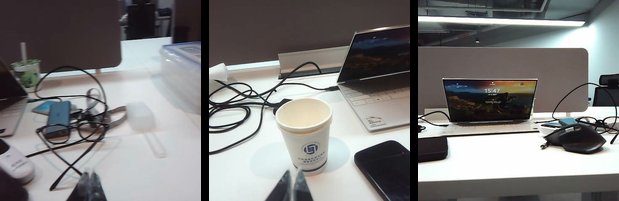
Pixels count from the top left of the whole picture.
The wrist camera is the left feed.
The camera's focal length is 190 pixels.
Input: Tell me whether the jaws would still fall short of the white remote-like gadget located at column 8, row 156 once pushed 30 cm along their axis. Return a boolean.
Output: False
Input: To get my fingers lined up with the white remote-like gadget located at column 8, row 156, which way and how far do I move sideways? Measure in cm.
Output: Left: 16 cm
